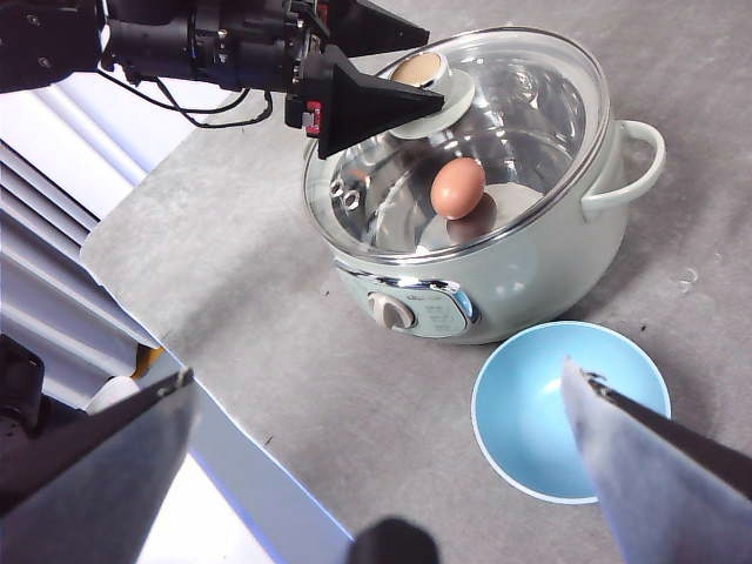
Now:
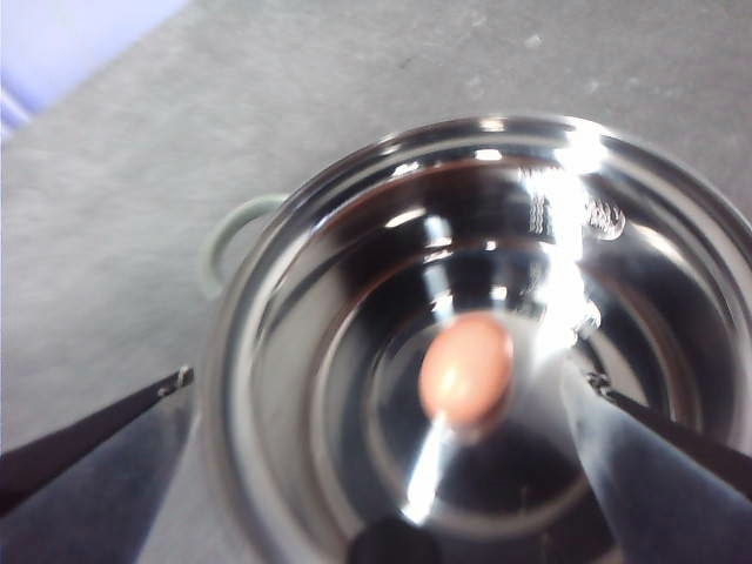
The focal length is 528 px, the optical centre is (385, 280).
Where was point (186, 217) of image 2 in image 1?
[282, 183]
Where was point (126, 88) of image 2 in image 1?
[232, 119]
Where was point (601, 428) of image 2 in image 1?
on the gripper
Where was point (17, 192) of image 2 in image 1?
[170, 194]
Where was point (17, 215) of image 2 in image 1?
[172, 207]
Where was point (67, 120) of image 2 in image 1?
[196, 147]
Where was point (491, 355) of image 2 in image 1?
[468, 176]
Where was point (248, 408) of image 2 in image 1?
[331, 208]
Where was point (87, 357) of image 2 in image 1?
[231, 271]
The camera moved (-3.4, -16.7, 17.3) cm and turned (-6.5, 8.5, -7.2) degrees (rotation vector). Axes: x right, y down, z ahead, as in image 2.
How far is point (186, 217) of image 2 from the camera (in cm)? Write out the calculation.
Match in image 1: (282, 183)
Lens distortion: small
Corrected for the turn = (282, 183) rotated by (6.5, -8.5, 7.2) degrees = (211, 96)
Shift in y = 96 - 217 = -121 px
Pixels from centre = 96 - 280 = -184 px
Depth = (focal length * move down - pixels from centre * move ahead) / shift = (528 * (-16.7) - (-184) * 17.3) / (-121) = (-8817.6 - (-3183.2)) / (-121) = -5634.4 / (-121) = 46.6 cm
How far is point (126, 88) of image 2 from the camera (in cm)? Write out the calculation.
Match in image 1: (232, 119)
Lens distortion: small
Corrected for the turn = (232, 119) rotated by (6.5, -8.5, 7.2) degrees = (161, 14)
Shift in y = 14 - 88 = -74 px
Pixels from centre = 14 - 280 = -266 px
Depth = (focal length * move down - pixels from centre * move ahead) / shift = (528 * (-16.7) - (-266) * 17.3) / (-74) = (-8817.6 - (-4601.8)) / (-74) = -4215.8 / (-74) = 57.0 cm
